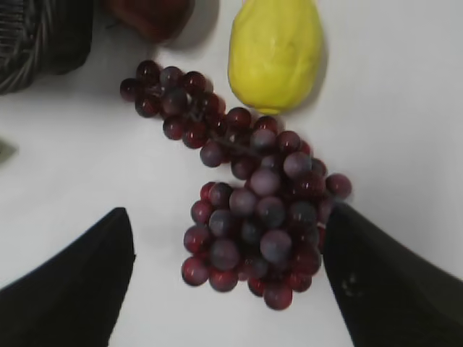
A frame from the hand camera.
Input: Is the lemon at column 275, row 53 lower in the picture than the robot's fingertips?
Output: No.
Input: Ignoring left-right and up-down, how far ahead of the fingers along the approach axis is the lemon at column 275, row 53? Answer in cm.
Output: 12.7 cm.
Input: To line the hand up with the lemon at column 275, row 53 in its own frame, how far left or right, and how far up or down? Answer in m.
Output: 0.031 m to the right, 0.043 m up.
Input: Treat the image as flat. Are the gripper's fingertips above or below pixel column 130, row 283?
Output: Above.
